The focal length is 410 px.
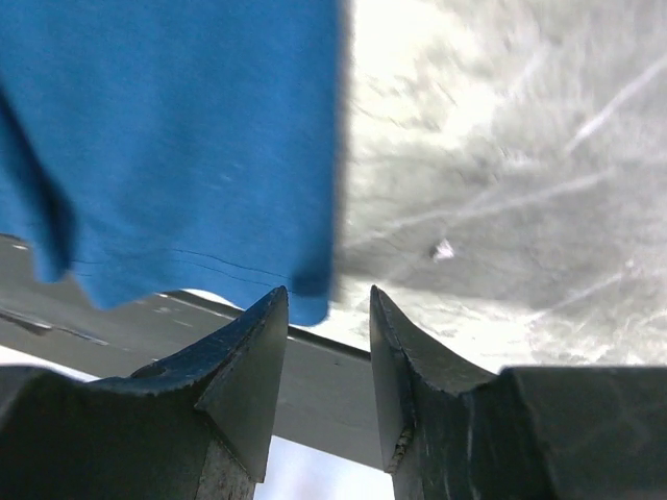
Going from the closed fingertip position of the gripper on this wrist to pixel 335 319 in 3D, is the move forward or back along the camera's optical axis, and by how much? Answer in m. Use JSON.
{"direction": "forward", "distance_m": 0.033}

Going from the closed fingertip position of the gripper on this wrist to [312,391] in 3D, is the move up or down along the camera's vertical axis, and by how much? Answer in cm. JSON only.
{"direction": "down", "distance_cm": 6.1}

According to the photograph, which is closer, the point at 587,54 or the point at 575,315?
the point at 587,54

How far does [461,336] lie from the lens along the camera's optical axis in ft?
0.561

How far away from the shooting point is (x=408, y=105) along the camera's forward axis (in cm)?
11.3

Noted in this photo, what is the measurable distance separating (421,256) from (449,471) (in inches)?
3.95

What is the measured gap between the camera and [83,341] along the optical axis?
246mm

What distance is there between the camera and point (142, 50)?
113 mm

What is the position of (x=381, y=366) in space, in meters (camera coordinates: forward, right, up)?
(0.102, 0.010, -0.029)

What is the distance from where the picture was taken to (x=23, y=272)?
0.214m

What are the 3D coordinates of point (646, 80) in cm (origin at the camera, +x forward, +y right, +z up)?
(9.5, 7.2, 3.9)

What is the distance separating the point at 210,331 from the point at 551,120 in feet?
0.588

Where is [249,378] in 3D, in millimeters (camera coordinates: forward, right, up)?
(93, -21, -30)

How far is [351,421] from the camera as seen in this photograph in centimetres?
23.8

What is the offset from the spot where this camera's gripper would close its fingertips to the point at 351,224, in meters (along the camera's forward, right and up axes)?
(-0.004, 0.009, 0.027)

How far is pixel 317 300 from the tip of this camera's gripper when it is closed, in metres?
0.023

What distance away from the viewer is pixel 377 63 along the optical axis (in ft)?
0.351

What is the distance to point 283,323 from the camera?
0.468ft

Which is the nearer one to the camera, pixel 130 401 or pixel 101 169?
pixel 130 401

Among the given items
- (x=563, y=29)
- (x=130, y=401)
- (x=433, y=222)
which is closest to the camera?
(x=130, y=401)

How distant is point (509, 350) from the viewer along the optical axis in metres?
0.169

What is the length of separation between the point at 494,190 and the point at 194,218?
106 mm

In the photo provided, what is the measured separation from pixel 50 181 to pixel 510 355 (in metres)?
0.193

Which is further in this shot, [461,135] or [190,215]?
[190,215]

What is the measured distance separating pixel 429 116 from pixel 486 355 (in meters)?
0.110

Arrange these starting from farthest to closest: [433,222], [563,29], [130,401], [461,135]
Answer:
[433,222]
[461,135]
[563,29]
[130,401]

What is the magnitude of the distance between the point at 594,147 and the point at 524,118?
2.0 centimetres
